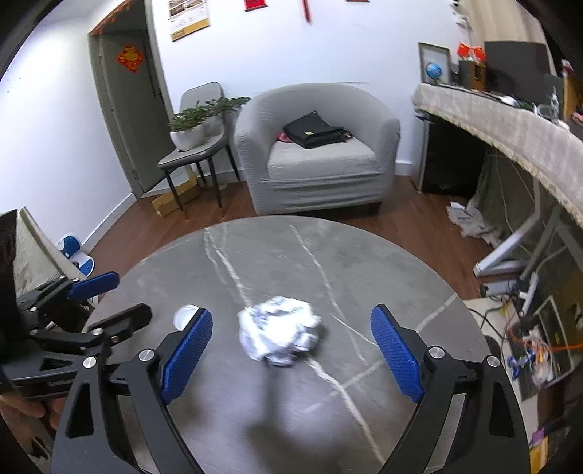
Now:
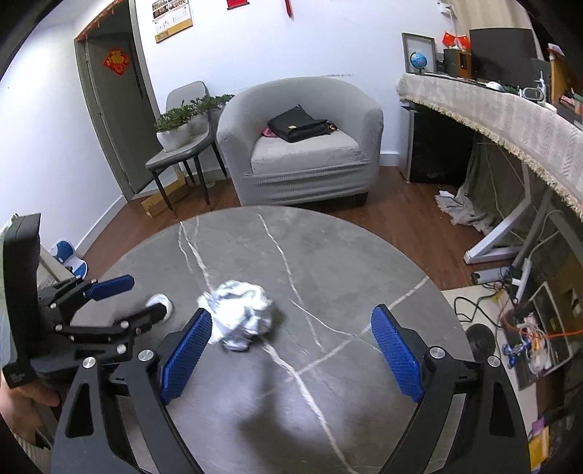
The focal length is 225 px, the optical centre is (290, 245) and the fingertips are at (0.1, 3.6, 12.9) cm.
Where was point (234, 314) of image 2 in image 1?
[285, 332]
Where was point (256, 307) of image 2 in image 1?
[306, 324]
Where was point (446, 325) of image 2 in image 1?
[472, 339]
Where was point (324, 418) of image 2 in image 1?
[368, 428]
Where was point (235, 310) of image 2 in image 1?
[286, 327]
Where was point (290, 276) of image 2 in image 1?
[330, 291]
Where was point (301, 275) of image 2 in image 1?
[340, 290]
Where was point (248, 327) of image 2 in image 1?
[299, 344]
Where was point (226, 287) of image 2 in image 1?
[274, 303]
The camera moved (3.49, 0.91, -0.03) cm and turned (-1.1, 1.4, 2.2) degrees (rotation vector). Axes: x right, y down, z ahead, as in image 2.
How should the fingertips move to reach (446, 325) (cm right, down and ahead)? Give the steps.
Same point in image 1: (472, 339)
Lens distortion: too large to triangulate
Depth ≈ 14.7 cm
Right of the camera ≈ 13.1 cm
Down from the camera ≈ 6.7 cm
From the fingertips = (right, down, depth) - fingertips = (13.1, 6.7, 14.7) - (0.1, 3.6, 12.9) = (13.0, 3.1, 1.8) cm
Between the fingers? no
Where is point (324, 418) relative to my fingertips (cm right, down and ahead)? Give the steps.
Same point in image 1: (368, 428)
Lens distortion: too large to triangulate
Depth ≈ 11.9 cm
Right of the camera ≈ 2.3 cm
Down from the camera ≈ 11.8 cm
From the fingertips = (right, down, depth) - fingertips = (2.3, 11.8, 11.9) - (0.1, 3.6, 12.9) = (2.2, 8.2, -1.0) cm
Between the fingers? no
